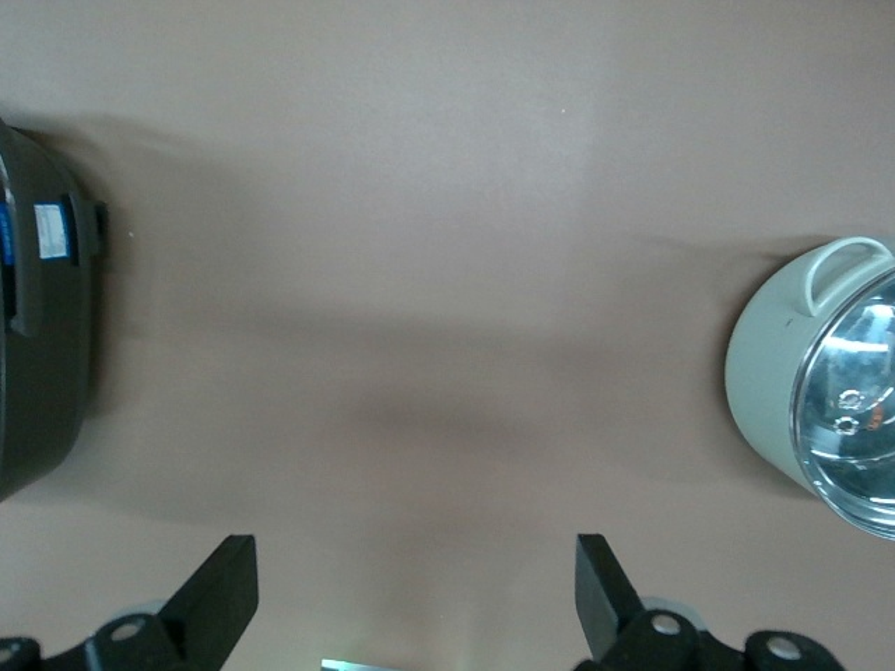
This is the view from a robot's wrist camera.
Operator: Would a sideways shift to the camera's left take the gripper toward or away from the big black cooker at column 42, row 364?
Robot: toward
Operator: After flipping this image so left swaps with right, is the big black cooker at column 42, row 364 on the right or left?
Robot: right
